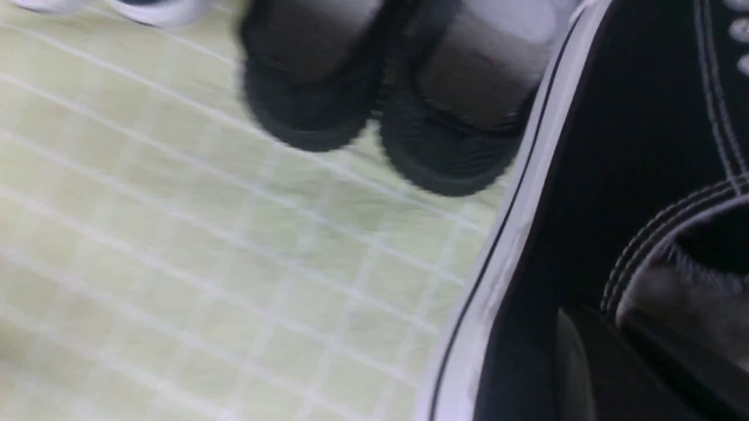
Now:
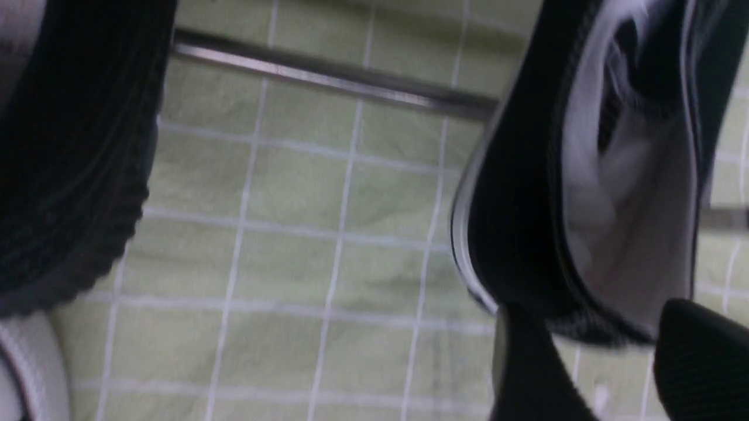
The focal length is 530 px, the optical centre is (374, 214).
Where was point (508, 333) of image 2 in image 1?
on the gripper
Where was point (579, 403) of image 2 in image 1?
on the gripper
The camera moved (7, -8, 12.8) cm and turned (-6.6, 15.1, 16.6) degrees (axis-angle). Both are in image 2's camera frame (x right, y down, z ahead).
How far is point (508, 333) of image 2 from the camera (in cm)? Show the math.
Same point in image 1: it moves with the camera, so can't triangulate
Depth by eye: about 10.1 cm
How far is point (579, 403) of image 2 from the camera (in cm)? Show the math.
Same point in image 1: it moves with the camera, so can't triangulate
Depth by eye: about 7.8 cm
